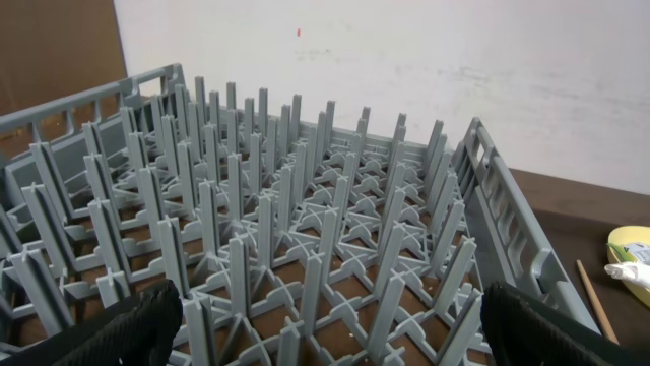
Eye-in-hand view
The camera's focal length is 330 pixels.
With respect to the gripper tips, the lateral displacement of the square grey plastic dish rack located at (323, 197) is 0.2 inches to the left.
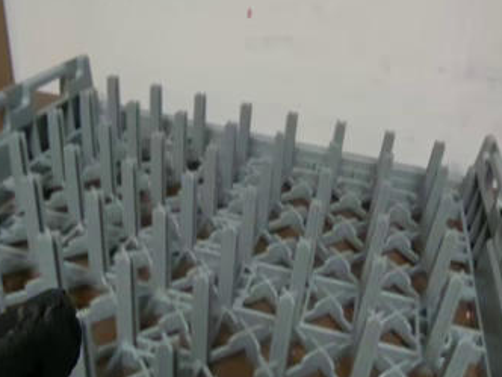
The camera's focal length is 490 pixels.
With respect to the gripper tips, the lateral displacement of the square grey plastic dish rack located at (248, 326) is 1.5 inches to the left.
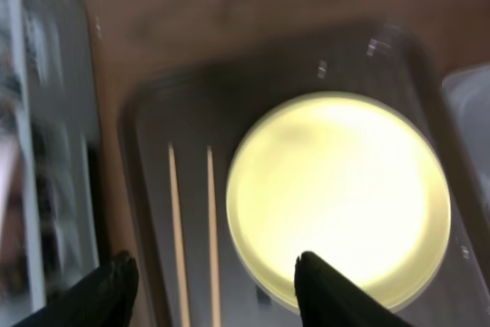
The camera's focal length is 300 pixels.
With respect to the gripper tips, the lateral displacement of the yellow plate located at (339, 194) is 4.6 inches to the right.
